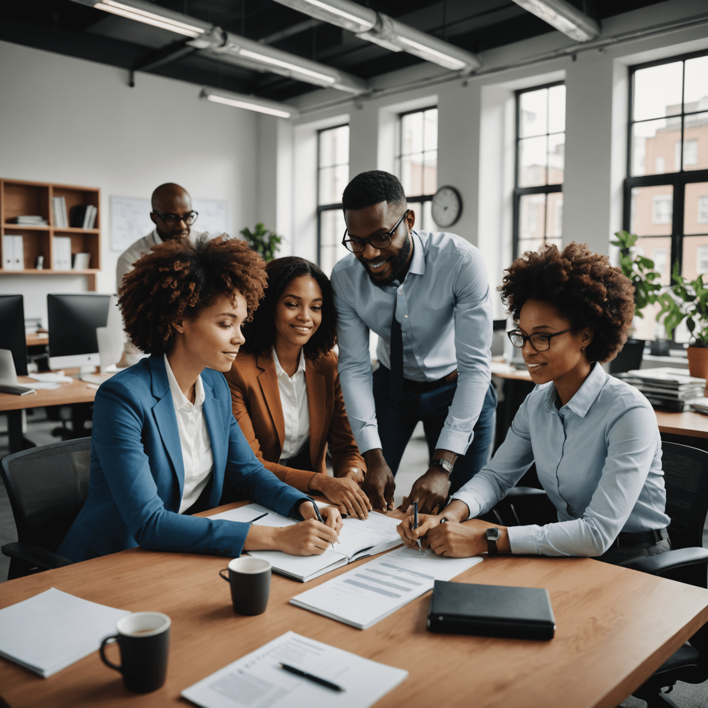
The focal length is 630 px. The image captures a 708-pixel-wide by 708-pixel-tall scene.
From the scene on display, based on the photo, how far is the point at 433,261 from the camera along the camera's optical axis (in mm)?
2014

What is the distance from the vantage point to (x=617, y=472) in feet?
4.42

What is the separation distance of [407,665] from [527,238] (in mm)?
5896

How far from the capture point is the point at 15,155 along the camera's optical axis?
20.2ft

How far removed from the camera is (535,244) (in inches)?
246

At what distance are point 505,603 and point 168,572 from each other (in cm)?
63

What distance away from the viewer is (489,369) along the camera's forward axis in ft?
6.29

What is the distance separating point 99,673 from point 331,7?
449 cm

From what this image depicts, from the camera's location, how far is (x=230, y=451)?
5.56ft

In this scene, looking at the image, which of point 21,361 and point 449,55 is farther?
point 449,55

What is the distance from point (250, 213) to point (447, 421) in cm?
683

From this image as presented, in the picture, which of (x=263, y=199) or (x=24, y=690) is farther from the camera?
(x=263, y=199)

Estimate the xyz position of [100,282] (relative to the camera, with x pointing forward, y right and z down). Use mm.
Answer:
(6840, -2770, -784)

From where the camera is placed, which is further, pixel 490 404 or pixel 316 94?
pixel 316 94

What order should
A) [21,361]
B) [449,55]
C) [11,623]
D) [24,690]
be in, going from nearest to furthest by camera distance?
[24,690]
[11,623]
[21,361]
[449,55]

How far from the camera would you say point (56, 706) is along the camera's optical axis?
0.80m

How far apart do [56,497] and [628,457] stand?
141 cm

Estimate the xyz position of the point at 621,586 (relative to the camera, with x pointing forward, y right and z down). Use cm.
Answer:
(115, 49, 43)

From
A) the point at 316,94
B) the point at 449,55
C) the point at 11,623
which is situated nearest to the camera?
the point at 11,623

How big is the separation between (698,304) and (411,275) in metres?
2.05

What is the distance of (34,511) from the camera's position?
1584 millimetres

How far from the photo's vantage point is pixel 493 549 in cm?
128

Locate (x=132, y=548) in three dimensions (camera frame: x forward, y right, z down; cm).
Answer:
(135, -48, 42)
